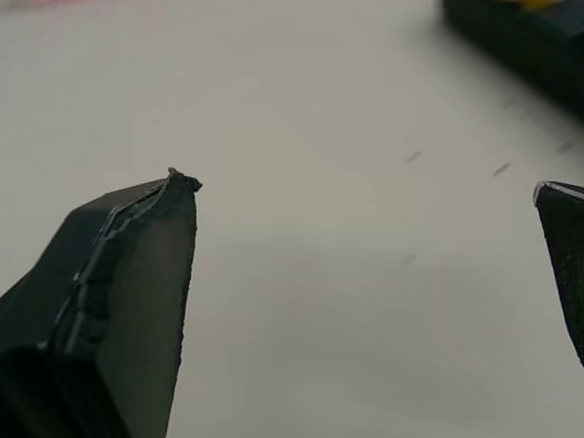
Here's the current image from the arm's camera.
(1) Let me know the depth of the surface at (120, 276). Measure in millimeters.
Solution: 65mm
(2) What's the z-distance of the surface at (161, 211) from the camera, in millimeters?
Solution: 80mm
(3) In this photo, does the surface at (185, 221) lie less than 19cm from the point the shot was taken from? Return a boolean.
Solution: true
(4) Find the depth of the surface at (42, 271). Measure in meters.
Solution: 0.064m
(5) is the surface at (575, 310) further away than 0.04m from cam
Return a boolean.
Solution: true
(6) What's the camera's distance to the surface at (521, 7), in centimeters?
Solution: 25.5cm
